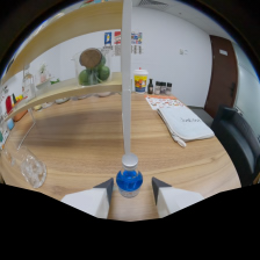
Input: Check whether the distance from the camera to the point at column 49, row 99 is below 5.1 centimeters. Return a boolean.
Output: false
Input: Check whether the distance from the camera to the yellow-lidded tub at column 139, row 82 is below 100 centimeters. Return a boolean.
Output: true
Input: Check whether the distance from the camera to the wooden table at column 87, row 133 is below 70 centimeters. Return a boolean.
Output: true
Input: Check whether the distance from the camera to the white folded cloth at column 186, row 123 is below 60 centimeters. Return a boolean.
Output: true
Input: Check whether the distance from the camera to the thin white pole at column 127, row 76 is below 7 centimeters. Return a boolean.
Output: false
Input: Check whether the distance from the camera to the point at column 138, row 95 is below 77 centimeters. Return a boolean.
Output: true
